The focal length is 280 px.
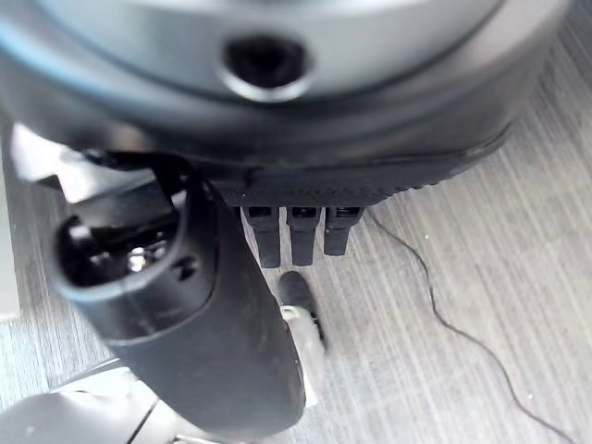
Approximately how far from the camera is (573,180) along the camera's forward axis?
61.1cm

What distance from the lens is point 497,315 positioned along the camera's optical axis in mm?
591

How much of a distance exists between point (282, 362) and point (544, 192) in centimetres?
75.3

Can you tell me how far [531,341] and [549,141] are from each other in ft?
1.457

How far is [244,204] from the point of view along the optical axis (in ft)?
0.309

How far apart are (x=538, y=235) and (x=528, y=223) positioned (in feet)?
0.108

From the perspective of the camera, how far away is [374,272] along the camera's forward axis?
2.008 ft

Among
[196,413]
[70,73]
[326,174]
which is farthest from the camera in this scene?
[196,413]

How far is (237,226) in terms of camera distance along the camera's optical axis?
74 mm

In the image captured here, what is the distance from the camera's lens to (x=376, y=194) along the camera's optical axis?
0.087m

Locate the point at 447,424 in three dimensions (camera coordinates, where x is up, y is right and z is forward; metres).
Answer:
(-0.401, 0.317, 0.579)

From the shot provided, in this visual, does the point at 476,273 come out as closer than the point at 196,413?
No

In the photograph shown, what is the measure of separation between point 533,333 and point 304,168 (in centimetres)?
75.5

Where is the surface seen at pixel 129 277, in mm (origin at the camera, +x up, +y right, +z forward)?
(-9, -32, 53)

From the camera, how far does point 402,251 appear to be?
0.613 metres

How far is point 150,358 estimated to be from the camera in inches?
2.61

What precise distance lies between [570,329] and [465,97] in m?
0.792

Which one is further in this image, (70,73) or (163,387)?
(163,387)

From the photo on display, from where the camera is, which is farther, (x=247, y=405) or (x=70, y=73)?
(x=247, y=405)

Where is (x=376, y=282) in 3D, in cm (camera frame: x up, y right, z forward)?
(-11.2, 17.9, 61.0)

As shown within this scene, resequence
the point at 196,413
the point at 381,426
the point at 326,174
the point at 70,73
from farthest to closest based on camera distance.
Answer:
the point at 381,426 > the point at 196,413 > the point at 326,174 > the point at 70,73

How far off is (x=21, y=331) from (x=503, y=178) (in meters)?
1.188

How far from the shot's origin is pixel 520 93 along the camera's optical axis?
2.48 inches
